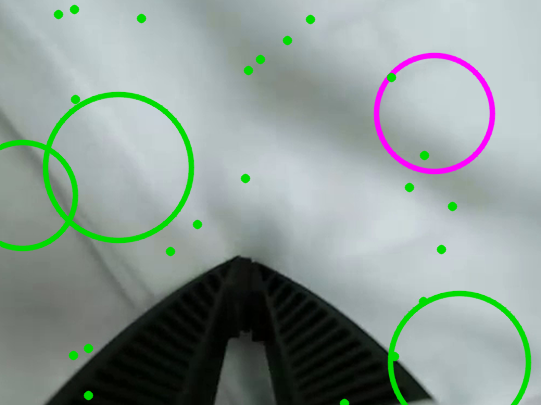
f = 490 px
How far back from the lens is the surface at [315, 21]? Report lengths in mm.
Depth: 118 mm.
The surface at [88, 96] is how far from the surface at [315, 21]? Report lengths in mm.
Around 66 mm.
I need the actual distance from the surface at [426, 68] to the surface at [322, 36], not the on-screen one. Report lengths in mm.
They're about 27 mm apart.
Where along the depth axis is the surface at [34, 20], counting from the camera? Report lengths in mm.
Depth: 133 mm.
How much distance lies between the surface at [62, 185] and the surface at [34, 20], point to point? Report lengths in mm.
I'd say 45 mm.
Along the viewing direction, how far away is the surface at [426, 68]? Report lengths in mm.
Estimated at 120 mm.
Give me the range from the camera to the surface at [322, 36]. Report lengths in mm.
It's 118 mm away.
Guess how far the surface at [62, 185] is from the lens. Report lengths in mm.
Looks like 138 mm.
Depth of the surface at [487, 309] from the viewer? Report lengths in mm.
About 155 mm from the camera.
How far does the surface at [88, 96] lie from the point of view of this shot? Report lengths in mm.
137 mm or so.
